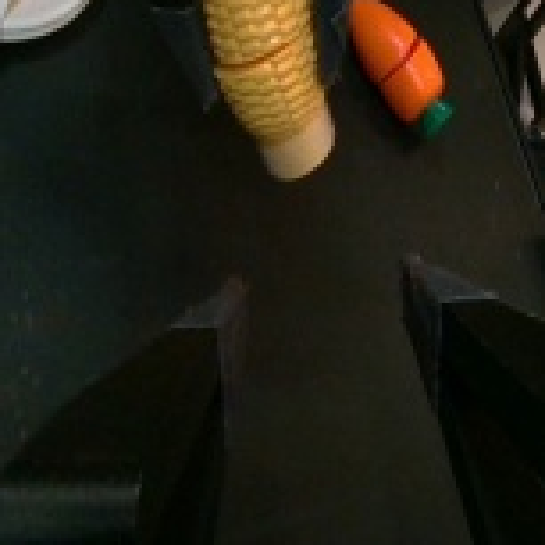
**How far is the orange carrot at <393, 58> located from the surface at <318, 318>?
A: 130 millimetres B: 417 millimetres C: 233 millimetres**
A

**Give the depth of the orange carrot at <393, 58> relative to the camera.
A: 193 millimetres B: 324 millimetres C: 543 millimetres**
B

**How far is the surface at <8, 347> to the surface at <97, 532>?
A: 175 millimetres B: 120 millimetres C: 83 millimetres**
A

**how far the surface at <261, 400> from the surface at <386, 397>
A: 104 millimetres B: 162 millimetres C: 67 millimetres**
C

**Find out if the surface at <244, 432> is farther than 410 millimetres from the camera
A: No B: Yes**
A

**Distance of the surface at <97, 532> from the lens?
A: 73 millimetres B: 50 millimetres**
A

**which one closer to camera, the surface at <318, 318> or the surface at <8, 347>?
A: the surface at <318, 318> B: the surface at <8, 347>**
B

